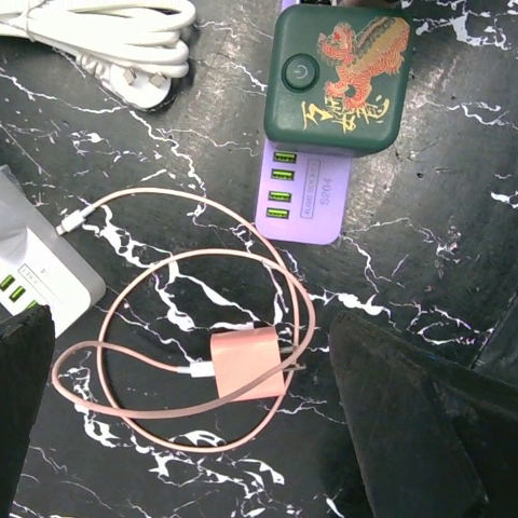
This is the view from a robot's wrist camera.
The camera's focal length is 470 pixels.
<question>Which way, and how far, should the hand shift sideways to be centered on the dark green cube adapter (cm)?</question>
<answer>Right by 6.1 cm.</answer>
<question>Which way, and how far, should the hand shift sideways to be centered on the purple power strip (cm)?</question>
<answer>Right by 6.1 cm.</answer>
<question>Tell me the along-axis distance from the gripper's tips to the purple power strip. Give it in cm.</question>
<answer>12.0 cm.</answer>
